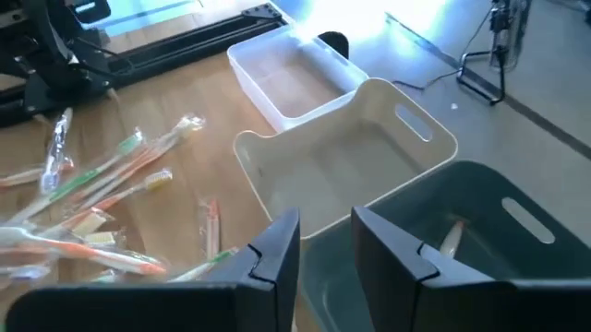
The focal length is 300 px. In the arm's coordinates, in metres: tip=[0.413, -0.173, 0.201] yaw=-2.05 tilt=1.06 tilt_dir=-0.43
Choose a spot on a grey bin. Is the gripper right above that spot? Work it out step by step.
Grey bin: pixel (489, 217)
Where the gripper would land: below the picture
Error right in the picture ≈ 0.156 m
Error up in the picture ≈ 0.091 m
Picture right, in the arm's axes = (cos(yaw), sin(yaw)) = (cos(-2.05), sin(-2.05)) = (-0.461, -0.887)
Picture up, in the arm's axes = (-sin(yaw), cos(yaw)) = (0.887, -0.461)
Move = error right × picture right + error up × picture up = 0.156 × (-0.461, -0.887) + 0.091 × (0.887, -0.461) = (0.009, -0.180) m
New position = tip + move = (0.413, -0.173) + (0.009, -0.180) = (0.422, -0.353) m
Distance to move = √(0.009² + (-0.180)²) = 0.180 m
Lined up (within 0.02 m)? 0.180 ≥ 0.02, so no
